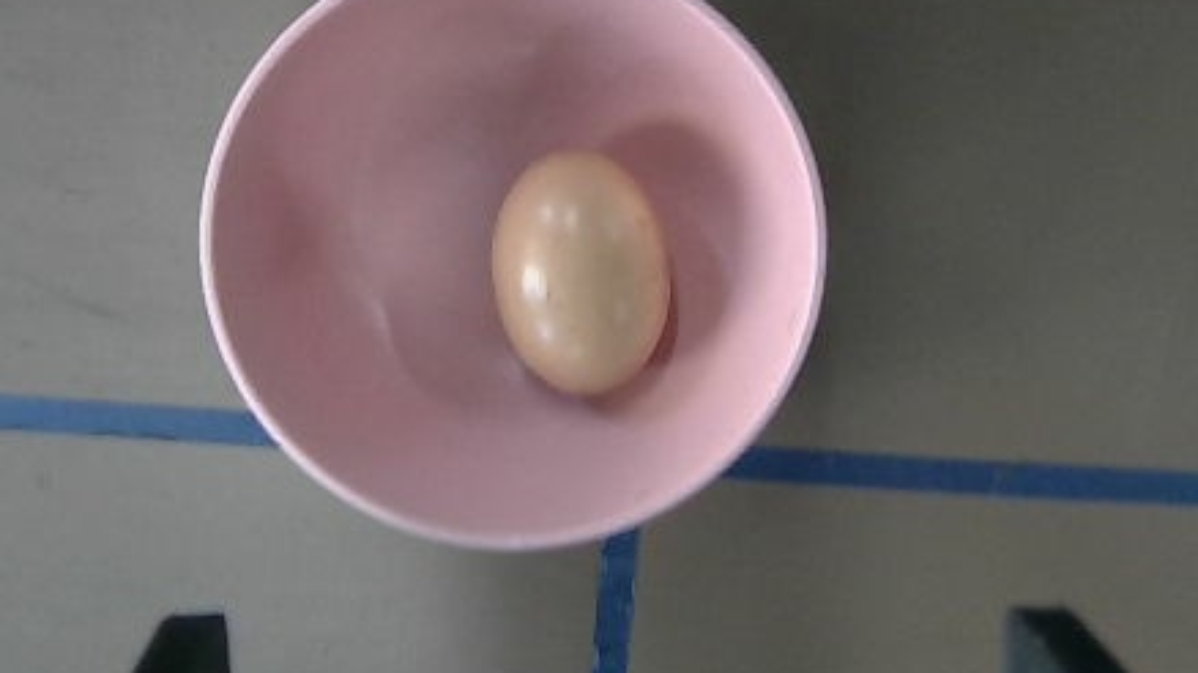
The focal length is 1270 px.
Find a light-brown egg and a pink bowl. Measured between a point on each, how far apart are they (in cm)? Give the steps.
Light-brown egg: pixel (578, 253), depth ≈ 29.2 cm
Pink bowl: pixel (378, 135), depth ≈ 31.0 cm
Offset in the image plane ≈ 5.6 cm
Depth offset = 31.0 - 29.2 = 1.8 cm
Total distance = √(offset in the image plane² + depth offset²) = √(5.6² + 1.8²) = 5.9 cm
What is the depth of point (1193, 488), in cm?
33.5
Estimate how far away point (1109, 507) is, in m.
0.337
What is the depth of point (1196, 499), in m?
0.335
